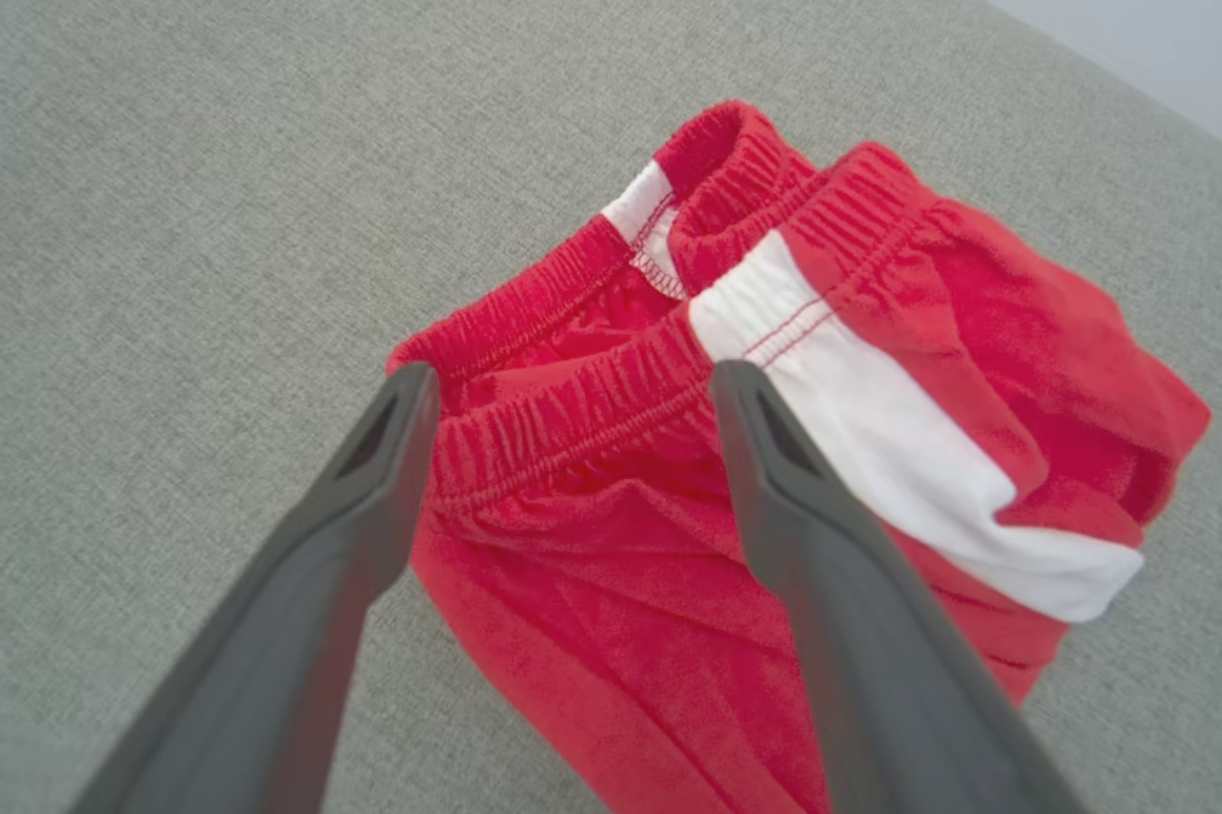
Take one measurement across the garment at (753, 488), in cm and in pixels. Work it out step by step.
True size ≈ 13.5 cm
Opposite edges: (498, 686), (1047, 262)
Size in the image = √((1047 - 498)² + (686 - 262)²) = 694 px
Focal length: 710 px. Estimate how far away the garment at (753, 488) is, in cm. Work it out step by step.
Depth = focal length × true size / size in the image = 710 × 13.5 / 694 = 13.8 cm
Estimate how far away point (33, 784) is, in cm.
16.1
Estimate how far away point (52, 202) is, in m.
0.205
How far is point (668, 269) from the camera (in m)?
0.196
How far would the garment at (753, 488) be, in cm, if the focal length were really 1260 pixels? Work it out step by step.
Depth = focal length × true size / size in the image = 1260 × 13.5 / 694 = 24.5 cm
